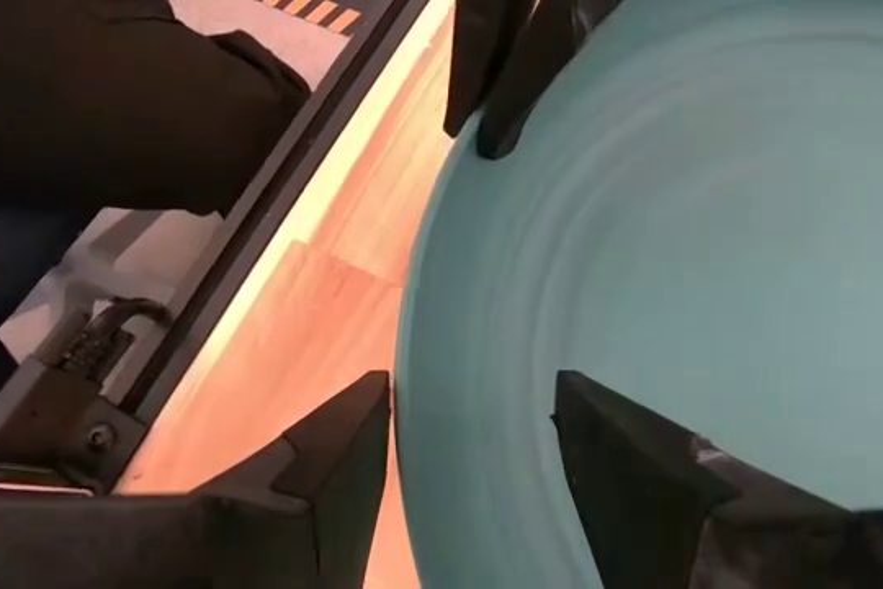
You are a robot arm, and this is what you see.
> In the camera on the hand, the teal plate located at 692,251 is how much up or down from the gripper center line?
Up by 1.5 cm
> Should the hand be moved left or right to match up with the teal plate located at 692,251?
Right
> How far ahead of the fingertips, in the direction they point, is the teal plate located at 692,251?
About 4.9 cm
